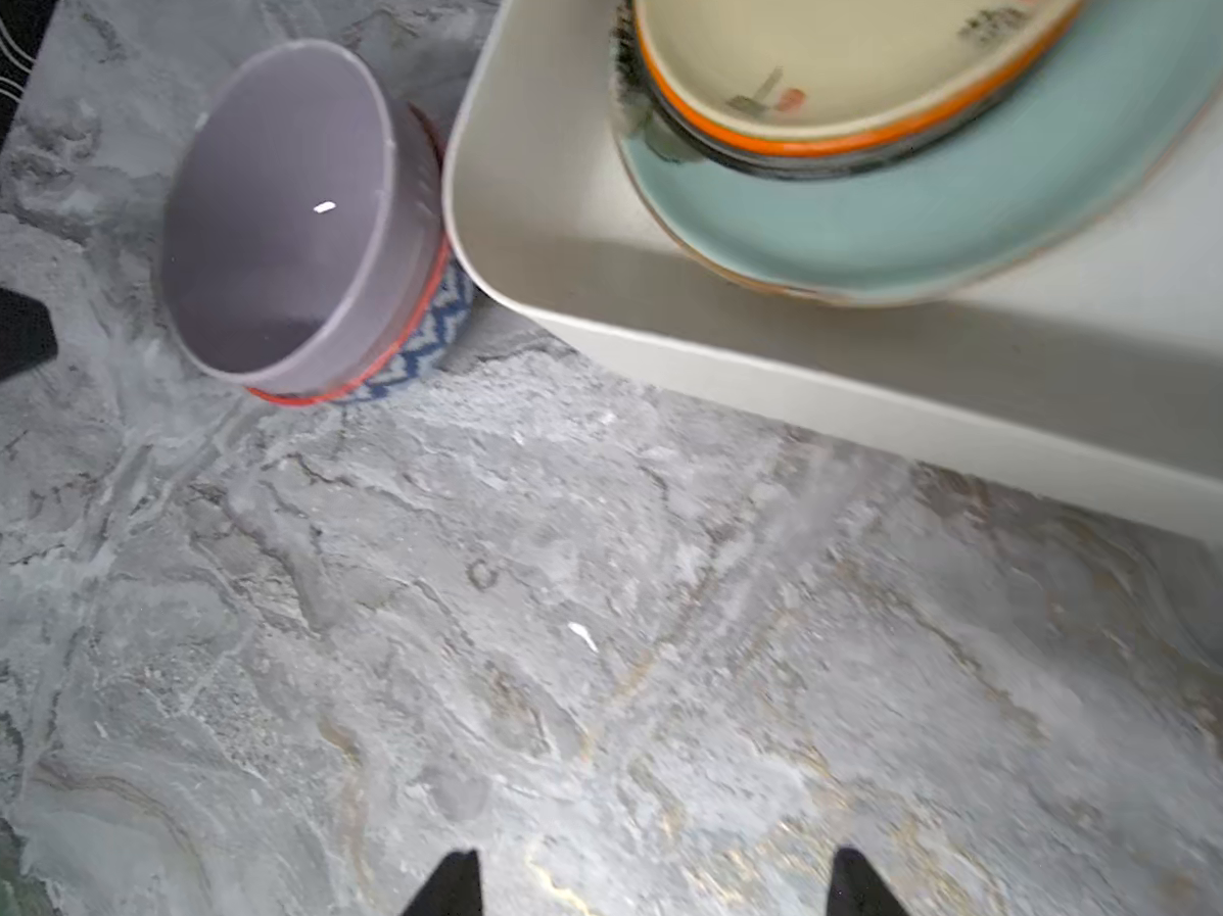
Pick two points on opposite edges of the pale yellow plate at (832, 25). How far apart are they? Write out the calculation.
True size ≈ 12.9 cm
Edges: (638, 29), (1064, 29)
Size in pixels = 1064 - 638 = 426 px
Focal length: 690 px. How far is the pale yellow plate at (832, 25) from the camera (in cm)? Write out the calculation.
Depth = focal length · true size / size in pixels = 690 · 12.9 / 426 = 20.9 cm
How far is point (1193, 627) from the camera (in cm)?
19.3
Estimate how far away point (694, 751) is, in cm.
23.5
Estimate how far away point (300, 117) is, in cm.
26.9
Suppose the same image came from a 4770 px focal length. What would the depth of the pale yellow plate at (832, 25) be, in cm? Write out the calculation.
Depth = focal length · true size / size in pixels = 4770 · 12.9 / 426 = 144.4 cm
